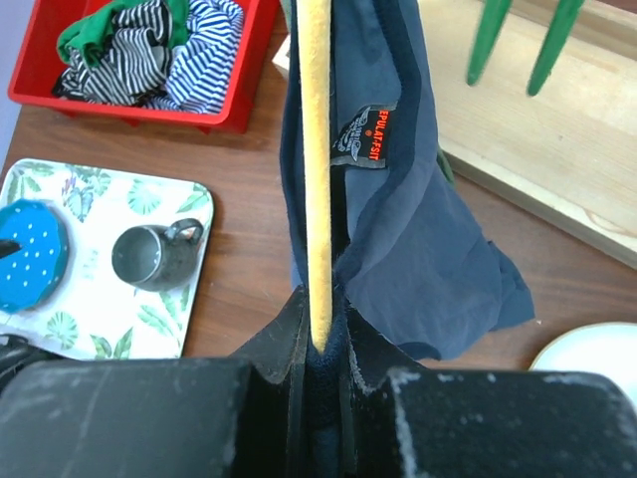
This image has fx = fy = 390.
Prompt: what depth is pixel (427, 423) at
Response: It's 1.2 inches away.

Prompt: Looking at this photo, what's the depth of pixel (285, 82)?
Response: Estimated at 23.7 inches.

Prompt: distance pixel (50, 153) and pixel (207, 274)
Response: About 16.2 inches, straight-line.

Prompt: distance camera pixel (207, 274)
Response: I'd estimate 23.3 inches.

